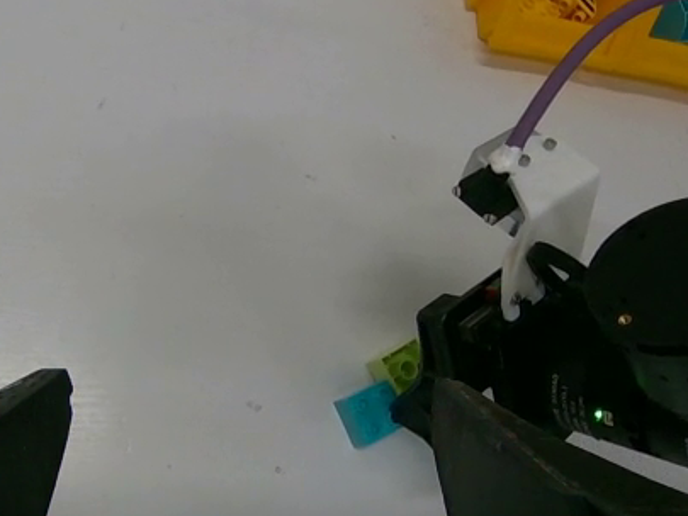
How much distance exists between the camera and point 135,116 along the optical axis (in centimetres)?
42.0

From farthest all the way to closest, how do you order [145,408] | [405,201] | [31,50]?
1. [405,201]
2. [31,50]
3. [145,408]

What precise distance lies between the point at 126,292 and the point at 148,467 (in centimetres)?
10.2

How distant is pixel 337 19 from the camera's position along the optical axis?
51.0cm

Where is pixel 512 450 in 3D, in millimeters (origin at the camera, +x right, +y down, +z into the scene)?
(25, 29, 100)

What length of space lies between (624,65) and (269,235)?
0.345 metres

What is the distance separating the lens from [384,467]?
41.5cm

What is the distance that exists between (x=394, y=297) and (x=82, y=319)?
0.203m

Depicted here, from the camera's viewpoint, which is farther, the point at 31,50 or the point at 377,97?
the point at 377,97

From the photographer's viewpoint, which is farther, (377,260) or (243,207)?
(377,260)

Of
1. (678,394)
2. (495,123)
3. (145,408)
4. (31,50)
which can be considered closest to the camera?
(678,394)

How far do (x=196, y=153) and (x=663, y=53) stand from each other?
396mm

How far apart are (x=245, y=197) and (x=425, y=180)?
0.138 m

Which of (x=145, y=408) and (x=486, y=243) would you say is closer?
(x=145, y=408)

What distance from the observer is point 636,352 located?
22.2 centimetres

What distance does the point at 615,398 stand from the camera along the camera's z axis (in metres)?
0.278

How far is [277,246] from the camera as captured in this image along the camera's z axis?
0.432 m

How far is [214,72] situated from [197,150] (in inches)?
2.38

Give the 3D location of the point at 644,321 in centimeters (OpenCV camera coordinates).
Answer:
(9.5, 2.1, 22.1)

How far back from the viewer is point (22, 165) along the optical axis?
0.381m

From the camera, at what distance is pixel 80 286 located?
373 millimetres

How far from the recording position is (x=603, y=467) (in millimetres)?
95

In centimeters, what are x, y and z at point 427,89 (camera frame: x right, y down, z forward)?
(6.1, -12.6, 52.3)
